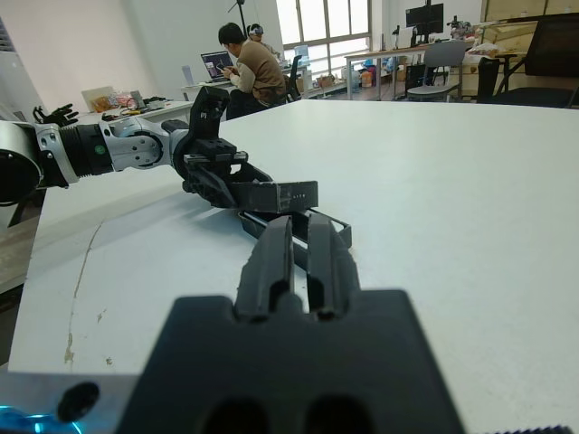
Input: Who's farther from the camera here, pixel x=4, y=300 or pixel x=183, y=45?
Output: Pixel x=183, y=45, by depth.
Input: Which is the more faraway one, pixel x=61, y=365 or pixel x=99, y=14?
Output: Pixel x=99, y=14 is deeper.
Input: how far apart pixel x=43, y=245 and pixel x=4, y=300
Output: It's about 1.49 metres.
